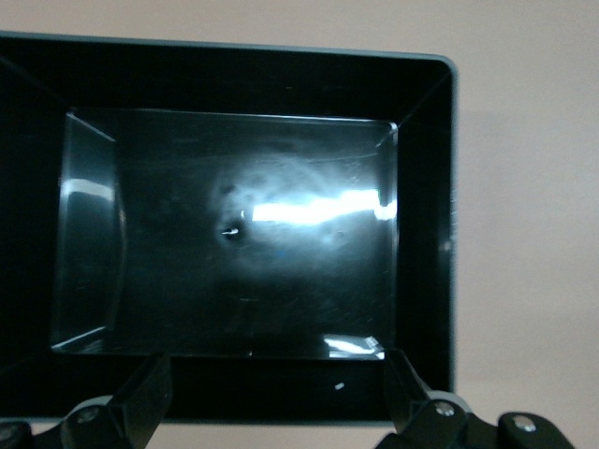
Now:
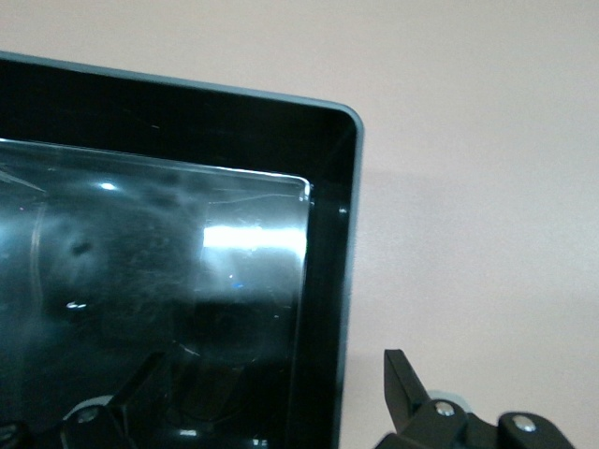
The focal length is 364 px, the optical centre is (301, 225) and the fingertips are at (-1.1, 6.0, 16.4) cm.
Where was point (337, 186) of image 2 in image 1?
[432, 129]
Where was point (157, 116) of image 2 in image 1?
[294, 79]
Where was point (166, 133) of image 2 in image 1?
[294, 92]
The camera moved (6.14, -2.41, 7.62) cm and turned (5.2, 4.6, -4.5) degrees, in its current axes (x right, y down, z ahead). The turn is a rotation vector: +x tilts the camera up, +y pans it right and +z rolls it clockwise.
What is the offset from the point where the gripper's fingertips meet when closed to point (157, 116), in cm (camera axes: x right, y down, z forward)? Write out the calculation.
Same point in image 1: (294, 79)
Lens distortion: small
Without the rotation = (294, 79) rotated by (-5.2, -4.6, 4.5) degrees = (275, 114)
Shift in x = 275 - 157 = 118 px
Pixels from centre = 275 - 301 = -26 px
Depth = (focal length * move right - pixels from centre * move ahead) / shift = (364 * 6.14 - (-26) * 7.62) / 118 = (2234.96 - (-198.12)) / 118 = 2433.08 / 118 = 20.6 cm
Right of the camera = (x - centre x) * depth / focal length = (157 - 301) * 20.6 / 364 = -8.1 cm
Down from the camera = (y - centre y) * depth / focal length = (116 - 225) * 20.6 / 364 = -6.2 cm
From the fingertips = (right, down, depth) - fingertips = (-8.1, -6.2, 20.6) - (-1.1, 6.0, 16.4) = (-7.0, -12.2, 4.2) cm
Would closing now pinch that exact spot? no
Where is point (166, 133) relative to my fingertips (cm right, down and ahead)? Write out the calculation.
Same point in image 1: (294, 92)
Lens distortion: small
Without the rotation = (294, 92) rotated by (-5.2, -4.6, 4.5) degrees = (274, 127)
Shift in x = 274 - 166 = 108 px
Pixels from centre = 274 - 301 = -27 px
Depth = (focal length * move right - pixels from centre * move ahead) / shift = (364 * 6.14 - (-27) * 7.62) / 108 = (2234.96 - (-205.74)) / 108 = 2440.7 / 108 = 22.6 cm
Right of the camera = (x - centre x) * depth / focal length = (166 - 301) * 22.6 / 364 = -8.4 cm
Down from the camera = (y - centre y) * depth / focal length = (133 - 225) * 22.6 / 364 = -5.7 cm
From the fingertips = (right, down, depth) - fingertips = (-8.4, -5.7, 22.6) - (-1.1, 6.0, 16.4) = (-7.3, -11.7, 6.2) cm
Would closing now pinch that exact spot? no
